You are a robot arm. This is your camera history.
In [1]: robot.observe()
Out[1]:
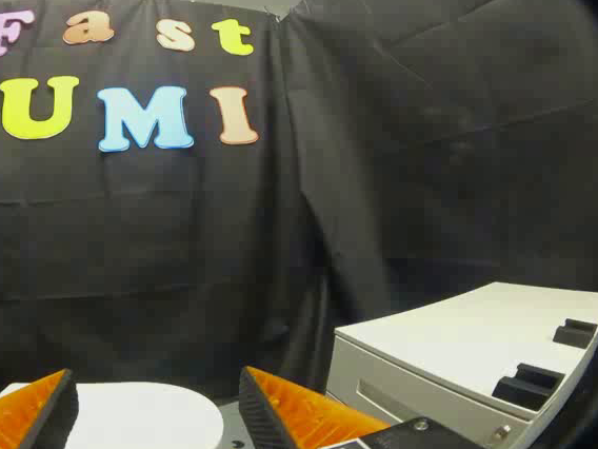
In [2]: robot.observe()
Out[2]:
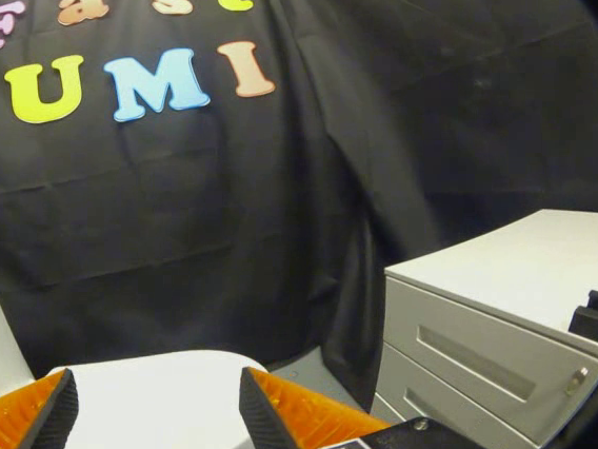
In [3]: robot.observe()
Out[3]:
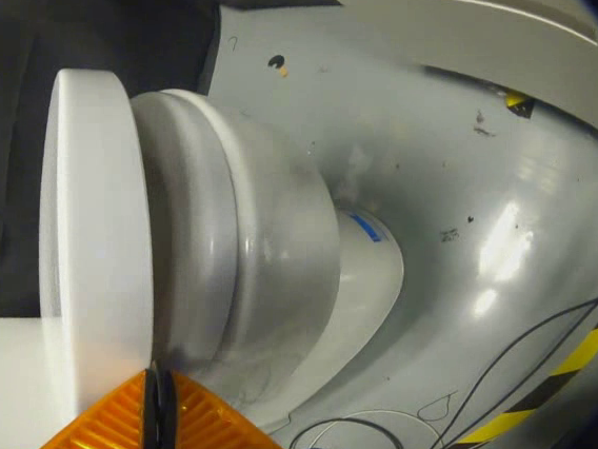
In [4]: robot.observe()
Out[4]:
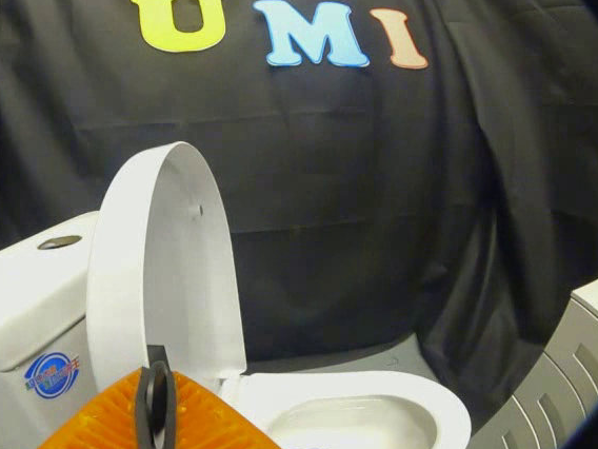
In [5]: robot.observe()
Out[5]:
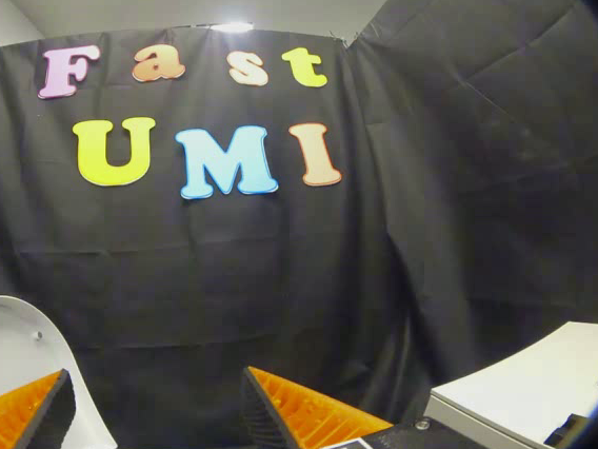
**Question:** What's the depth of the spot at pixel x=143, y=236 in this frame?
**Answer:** About 1.062 metres

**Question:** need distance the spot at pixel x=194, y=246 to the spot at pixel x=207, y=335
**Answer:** About 0.350 metres

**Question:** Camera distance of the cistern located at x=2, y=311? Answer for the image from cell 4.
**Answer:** About 0.149 metres

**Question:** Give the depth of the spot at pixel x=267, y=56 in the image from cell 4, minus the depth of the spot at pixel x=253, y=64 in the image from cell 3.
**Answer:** 0.236 metres

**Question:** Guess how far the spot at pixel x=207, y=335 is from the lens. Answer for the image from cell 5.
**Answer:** About 1.074 metres

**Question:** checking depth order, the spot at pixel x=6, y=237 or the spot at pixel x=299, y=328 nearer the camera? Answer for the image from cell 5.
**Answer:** The spot at pixel x=6, y=237

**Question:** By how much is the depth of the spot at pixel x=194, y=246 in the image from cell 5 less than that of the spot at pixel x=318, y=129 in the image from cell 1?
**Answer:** 0.180 metres

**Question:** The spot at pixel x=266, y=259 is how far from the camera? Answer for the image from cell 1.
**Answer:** About 1.342 metres

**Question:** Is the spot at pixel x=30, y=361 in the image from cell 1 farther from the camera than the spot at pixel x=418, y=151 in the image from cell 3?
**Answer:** Yes

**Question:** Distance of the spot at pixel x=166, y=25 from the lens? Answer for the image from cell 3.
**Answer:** About 0.841 metres

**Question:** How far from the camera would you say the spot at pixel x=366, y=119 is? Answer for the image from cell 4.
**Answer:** About 1.112 metres

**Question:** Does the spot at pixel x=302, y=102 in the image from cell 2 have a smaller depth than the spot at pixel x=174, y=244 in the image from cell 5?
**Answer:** No

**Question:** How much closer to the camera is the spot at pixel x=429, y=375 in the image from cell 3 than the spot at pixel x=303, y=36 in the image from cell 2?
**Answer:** 0.880 metres

